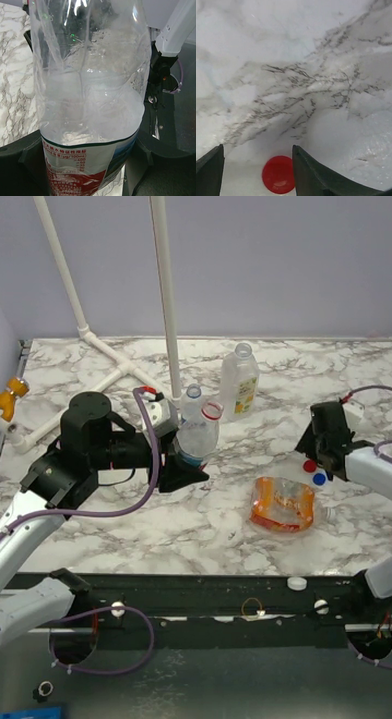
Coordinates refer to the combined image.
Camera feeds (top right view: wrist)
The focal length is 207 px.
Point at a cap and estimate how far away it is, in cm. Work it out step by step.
Pixel: (278, 174)
Edge pixels: (276, 156), (279, 194)
Apparent size = √((279 − 276)² + (194 − 156)²) = 38 px
Physical size ≈ 3.3 cm
Distance from the camera = focal length × physical size / apparent size = 207 × 3.3 / 38 = 18.0 cm
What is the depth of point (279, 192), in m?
0.18
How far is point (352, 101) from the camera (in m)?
0.17
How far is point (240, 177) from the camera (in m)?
0.19
